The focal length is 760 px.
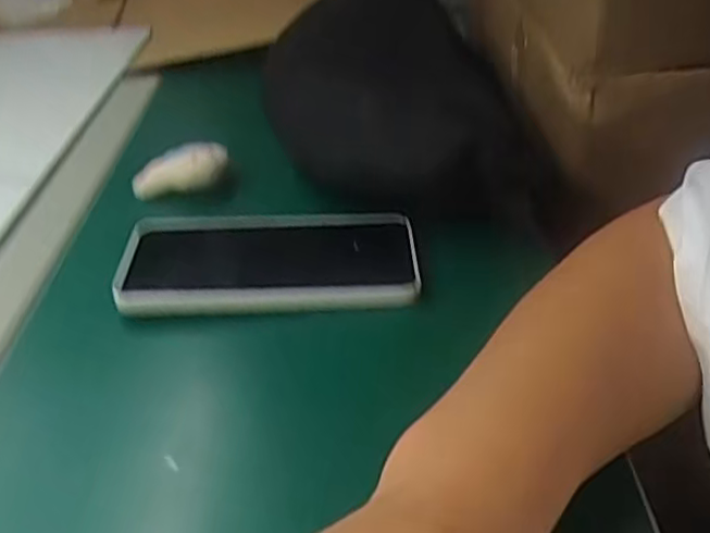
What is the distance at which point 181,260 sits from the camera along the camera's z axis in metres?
0.469

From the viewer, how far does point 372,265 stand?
46.3 centimetres

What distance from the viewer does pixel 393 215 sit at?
0.473 meters

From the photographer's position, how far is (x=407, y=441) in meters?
0.241

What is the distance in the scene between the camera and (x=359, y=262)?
18.25 inches

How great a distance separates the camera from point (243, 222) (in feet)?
1.516

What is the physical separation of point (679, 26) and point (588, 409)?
1.491ft

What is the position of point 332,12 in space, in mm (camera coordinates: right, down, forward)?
(-17, -194, 581)

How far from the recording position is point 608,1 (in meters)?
0.513

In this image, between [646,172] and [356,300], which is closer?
[356,300]

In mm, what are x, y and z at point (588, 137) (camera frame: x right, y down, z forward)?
(186, -102, 605)

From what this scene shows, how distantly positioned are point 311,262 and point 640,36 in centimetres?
33.5

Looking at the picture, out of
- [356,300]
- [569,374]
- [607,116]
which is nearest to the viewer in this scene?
[569,374]

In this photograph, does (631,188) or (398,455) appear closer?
(398,455)

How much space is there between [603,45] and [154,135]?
39.2 cm

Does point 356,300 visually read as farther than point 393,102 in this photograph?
No

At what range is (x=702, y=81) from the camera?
560 millimetres

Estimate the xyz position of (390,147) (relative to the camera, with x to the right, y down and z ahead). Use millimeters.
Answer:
(23, -76, 483)

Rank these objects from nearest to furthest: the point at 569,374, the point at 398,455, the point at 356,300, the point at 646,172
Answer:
1. the point at 398,455
2. the point at 569,374
3. the point at 356,300
4. the point at 646,172

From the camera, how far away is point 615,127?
0.599 m

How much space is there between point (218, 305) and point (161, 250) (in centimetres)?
8.0

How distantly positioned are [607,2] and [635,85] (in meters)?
0.083

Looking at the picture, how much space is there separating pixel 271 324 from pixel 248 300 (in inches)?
0.70
